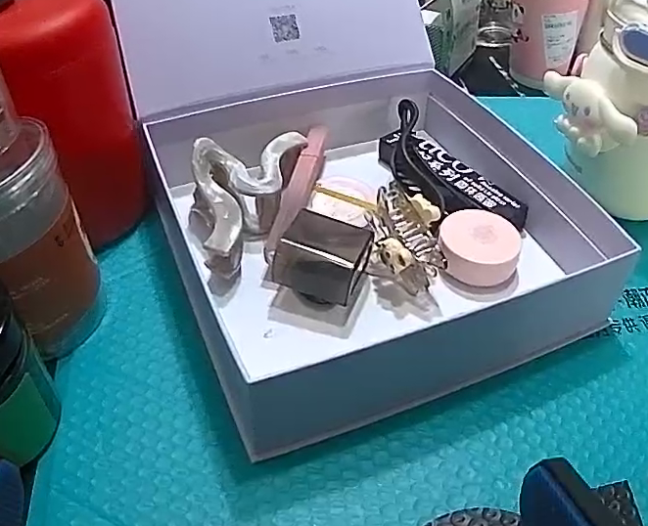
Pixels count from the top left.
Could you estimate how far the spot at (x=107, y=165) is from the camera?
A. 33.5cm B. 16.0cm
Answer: A
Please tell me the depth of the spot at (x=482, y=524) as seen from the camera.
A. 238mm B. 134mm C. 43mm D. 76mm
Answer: A
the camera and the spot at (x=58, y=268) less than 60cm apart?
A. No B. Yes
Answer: B
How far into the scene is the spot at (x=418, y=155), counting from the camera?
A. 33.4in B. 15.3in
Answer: B
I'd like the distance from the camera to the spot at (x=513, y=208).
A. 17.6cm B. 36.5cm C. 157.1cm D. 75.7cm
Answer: B
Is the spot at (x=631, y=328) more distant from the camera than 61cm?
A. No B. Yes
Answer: A
